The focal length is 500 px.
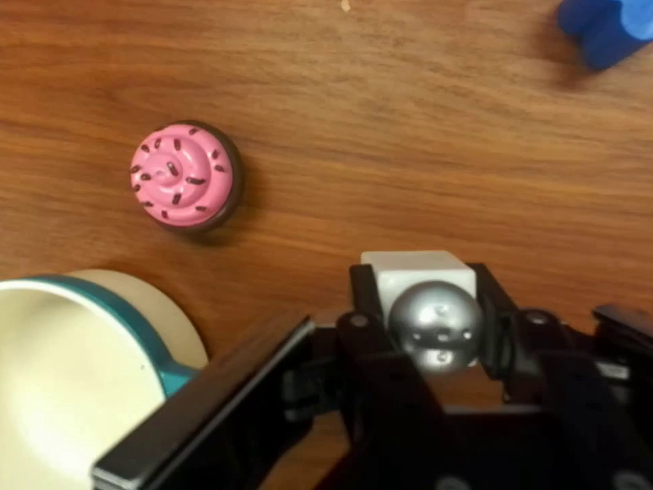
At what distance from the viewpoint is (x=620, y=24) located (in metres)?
0.175

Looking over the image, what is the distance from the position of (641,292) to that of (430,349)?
157 millimetres

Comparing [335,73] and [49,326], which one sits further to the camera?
[49,326]

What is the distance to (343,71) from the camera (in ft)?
0.764

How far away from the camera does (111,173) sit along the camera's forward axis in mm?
257

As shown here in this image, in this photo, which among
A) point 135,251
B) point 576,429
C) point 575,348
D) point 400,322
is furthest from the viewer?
point 135,251

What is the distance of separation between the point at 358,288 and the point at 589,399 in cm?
6.7

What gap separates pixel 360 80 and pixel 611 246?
0.447ft

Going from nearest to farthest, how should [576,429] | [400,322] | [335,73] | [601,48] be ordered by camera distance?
[576,429]
[400,322]
[601,48]
[335,73]

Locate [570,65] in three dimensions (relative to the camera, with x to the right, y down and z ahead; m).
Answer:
(0.107, -0.078, 0.217)

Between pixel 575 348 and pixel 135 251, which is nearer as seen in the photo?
pixel 575 348

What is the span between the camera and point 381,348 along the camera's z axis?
4.46 inches

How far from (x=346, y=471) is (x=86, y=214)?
0.739 feet

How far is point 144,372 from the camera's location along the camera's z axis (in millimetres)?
264

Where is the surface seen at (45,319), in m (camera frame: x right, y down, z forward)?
(-0.147, 0.039, 0.264)

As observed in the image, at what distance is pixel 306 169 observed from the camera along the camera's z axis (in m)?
0.240

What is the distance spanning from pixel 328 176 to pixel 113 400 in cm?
16.6

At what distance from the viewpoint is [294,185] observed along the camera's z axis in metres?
0.242

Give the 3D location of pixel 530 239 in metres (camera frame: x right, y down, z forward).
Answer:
(0.093, -0.002, 0.226)

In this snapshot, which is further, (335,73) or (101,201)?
(101,201)

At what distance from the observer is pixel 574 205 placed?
0.222 m

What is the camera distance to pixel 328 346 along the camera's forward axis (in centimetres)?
11.8

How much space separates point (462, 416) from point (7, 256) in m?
0.268
